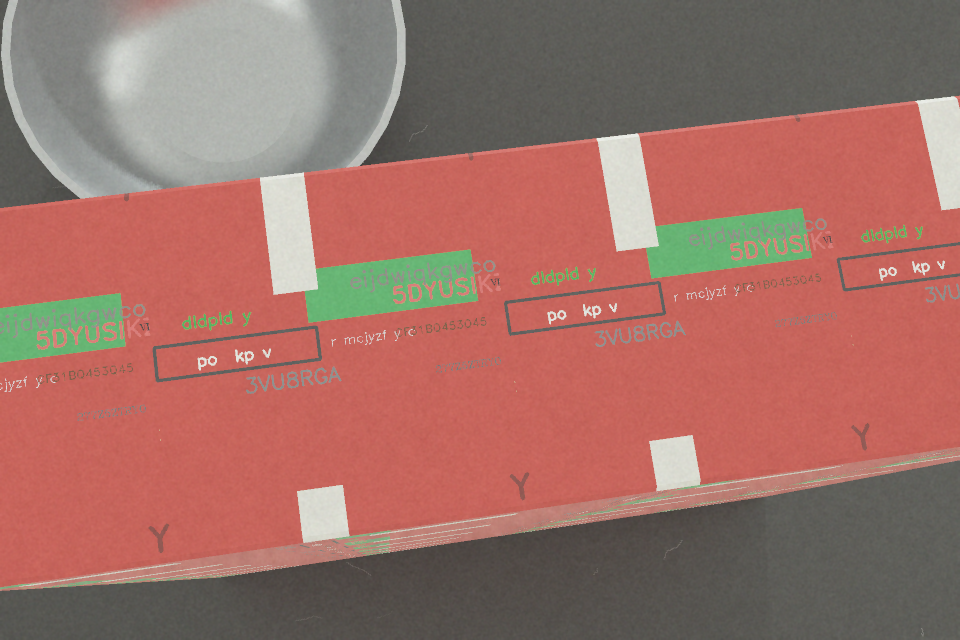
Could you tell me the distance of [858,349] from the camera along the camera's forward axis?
0.633 ft

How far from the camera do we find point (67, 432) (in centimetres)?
18.2

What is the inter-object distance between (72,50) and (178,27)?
43mm

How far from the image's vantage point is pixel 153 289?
0.187 metres

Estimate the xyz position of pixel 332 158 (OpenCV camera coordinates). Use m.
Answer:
(-0.055, -0.060, 0.464)

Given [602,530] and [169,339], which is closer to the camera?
[169,339]

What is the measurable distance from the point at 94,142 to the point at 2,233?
287 millimetres

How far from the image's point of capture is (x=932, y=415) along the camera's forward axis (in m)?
0.192

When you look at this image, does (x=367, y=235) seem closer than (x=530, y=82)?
Yes

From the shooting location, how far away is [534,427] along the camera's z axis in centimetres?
18.7

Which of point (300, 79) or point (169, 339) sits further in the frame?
point (300, 79)

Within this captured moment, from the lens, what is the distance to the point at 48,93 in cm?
44.9

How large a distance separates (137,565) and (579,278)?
78mm

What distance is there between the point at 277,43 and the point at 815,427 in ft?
1.141

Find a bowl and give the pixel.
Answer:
(200, 87)

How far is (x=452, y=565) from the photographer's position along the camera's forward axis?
18.03 inches

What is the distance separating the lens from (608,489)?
0.186m

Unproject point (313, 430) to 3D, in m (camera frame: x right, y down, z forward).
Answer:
(-0.025, 0.016, 0.184)
